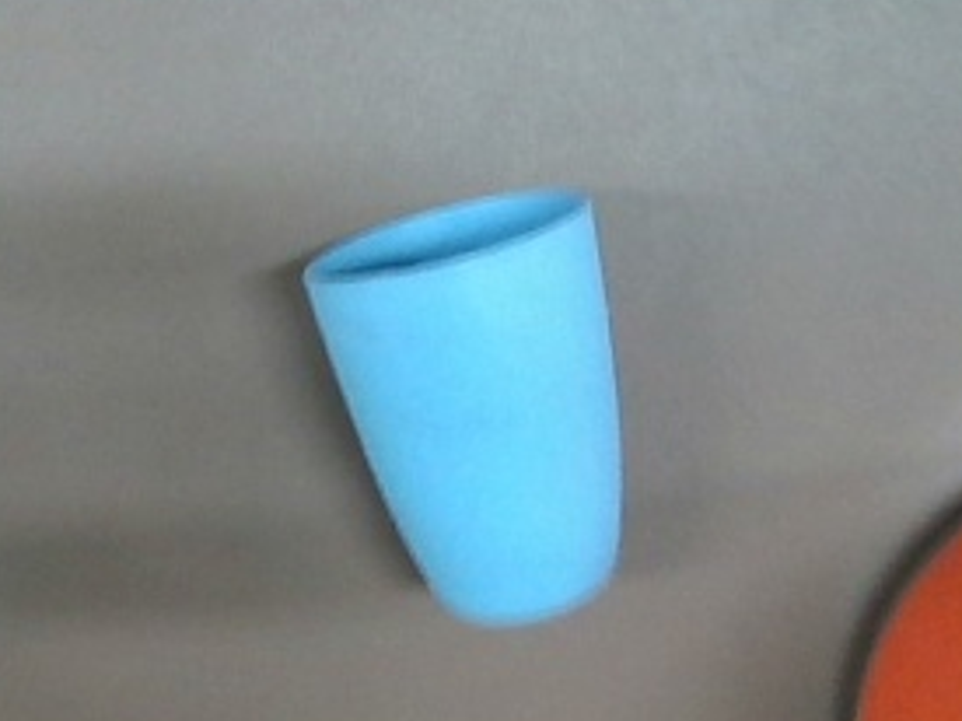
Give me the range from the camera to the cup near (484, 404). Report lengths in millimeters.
Its depth is about 342 millimeters.
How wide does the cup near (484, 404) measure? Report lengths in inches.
Roughly 2.7 inches.
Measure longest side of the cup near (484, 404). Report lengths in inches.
I'd put the cup near (484, 404) at 4.7 inches.
